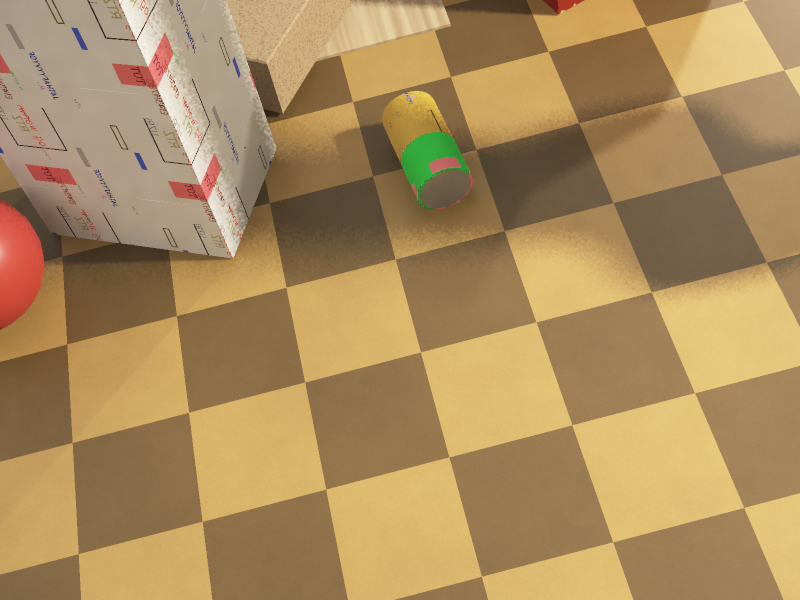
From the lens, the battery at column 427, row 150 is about 18.9 inches away.
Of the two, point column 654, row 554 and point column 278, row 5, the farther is point column 278, row 5.
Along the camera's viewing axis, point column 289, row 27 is 20.5 inches out.
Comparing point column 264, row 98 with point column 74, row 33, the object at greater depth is point column 264, row 98.
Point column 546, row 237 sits 18.9 inches from the camera.
